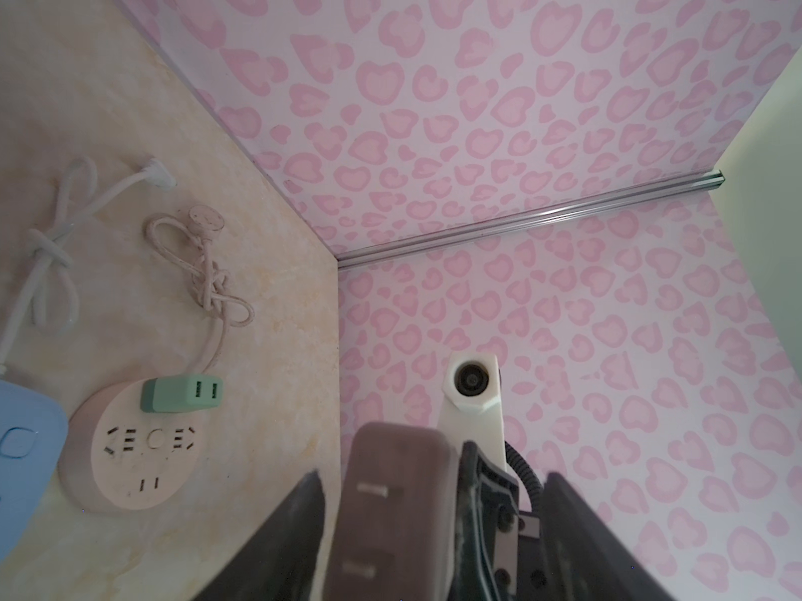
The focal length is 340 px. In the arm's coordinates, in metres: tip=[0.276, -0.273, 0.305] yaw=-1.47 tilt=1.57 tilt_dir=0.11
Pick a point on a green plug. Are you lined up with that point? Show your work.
Green plug: pixel (184, 393)
Where the gripper would land if lowered vertically: left of the picture
Gap right in the picture ≈ 0.053 m
Gap up in the picture ≈ 0.162 m
Picture right, in the arm's axes = (cos(yaw), sin(yaw)) = (cos(-1.47), sin(-1.47)) = (0.101, -0.995)
Picture up, in the arm's axes = (-sin(yaw), cos(yaw)) = (0.995, 0.101)
Move = gap right * picture right + gap up * picture up = 0.053 * (0.101, -0.995) + 0.162 * (0.995, 0.101) = (0.167, -0.036) m
Target = tip + move = (0.276, -0.273) + (0.167, -0.036) = (0.443, -0.309) m
Length of the move = sqrt(0.167^2 + (-0.036)^2) = 0.171 m
Lined up (within 0.02 m)? 0.171 >= 0.02, so no
